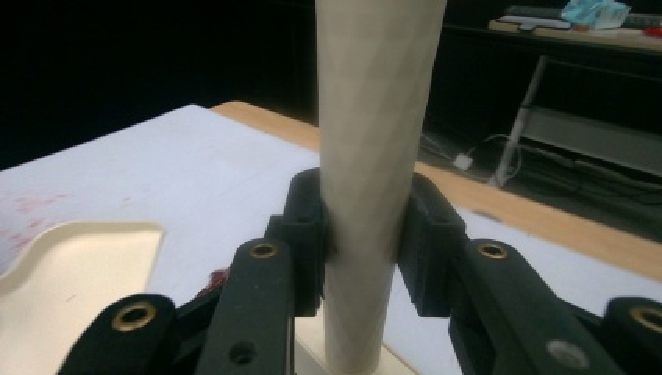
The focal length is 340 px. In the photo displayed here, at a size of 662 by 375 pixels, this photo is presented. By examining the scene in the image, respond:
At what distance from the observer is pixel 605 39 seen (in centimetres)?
85.5

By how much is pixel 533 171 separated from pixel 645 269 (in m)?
1.52

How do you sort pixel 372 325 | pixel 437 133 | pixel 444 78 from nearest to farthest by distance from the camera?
pixel 372 325
pixel 444 78
pixel 437 133

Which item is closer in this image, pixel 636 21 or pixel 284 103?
pixel 636 21

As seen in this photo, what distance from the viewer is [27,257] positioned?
324 millimetres

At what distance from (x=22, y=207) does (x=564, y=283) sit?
58.2cm

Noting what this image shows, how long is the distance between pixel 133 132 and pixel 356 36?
0.58m

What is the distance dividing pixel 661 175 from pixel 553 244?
4.774 ft

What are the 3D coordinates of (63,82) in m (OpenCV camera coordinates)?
(-0.744, -0.297, 0.938)

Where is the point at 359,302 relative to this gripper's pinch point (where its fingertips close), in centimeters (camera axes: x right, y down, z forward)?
(0.0, 2.6, -1.1)

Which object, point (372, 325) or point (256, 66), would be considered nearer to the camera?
point (372, 325)

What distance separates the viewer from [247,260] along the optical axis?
69mm

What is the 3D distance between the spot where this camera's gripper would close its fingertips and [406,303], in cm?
20.9

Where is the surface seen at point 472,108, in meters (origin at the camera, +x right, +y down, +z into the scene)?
(0.689, -0.386, 1.632)

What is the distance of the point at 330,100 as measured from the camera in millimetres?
72

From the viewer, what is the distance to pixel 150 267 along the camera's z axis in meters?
0.32

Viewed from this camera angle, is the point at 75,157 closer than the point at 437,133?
Yes

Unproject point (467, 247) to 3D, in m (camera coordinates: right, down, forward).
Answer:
(0.030, 0.013, 0.073)

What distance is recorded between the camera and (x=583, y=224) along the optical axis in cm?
40.6

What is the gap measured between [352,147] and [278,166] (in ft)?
1.32

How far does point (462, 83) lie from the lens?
1625mm

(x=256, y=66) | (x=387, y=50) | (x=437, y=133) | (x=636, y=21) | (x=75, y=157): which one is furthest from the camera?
(x=437, y=133)

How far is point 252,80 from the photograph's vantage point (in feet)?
5.24

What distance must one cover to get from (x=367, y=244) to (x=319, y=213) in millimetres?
16

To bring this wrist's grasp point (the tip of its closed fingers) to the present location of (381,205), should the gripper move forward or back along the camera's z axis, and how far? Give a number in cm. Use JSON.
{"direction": "back", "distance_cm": 3.1}

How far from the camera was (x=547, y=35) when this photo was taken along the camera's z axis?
0.90 meters

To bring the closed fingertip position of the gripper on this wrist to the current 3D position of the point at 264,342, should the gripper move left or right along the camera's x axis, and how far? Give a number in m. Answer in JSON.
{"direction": "left", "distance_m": 0.019}
